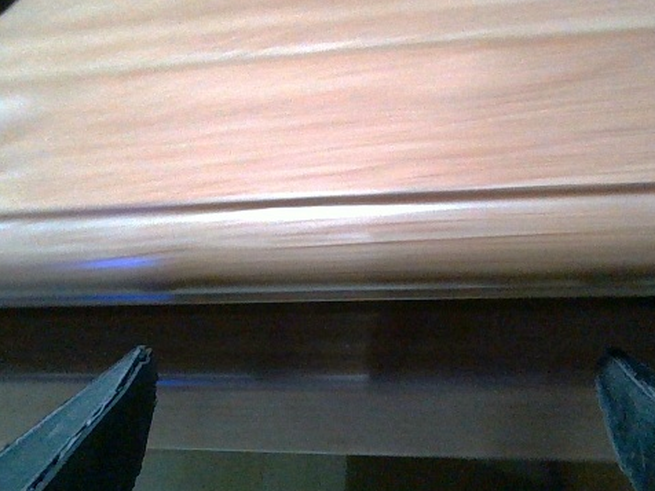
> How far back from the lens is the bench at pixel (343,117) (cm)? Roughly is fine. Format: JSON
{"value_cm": 11}
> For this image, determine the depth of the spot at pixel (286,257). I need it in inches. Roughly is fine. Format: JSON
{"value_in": 4}
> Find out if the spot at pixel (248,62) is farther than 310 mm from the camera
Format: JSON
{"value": false}
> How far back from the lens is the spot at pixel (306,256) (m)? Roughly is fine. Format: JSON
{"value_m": 0.09}
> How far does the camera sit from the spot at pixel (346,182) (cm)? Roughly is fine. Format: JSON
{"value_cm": 10}
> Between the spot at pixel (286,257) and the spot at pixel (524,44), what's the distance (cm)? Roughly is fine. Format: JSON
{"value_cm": 7}
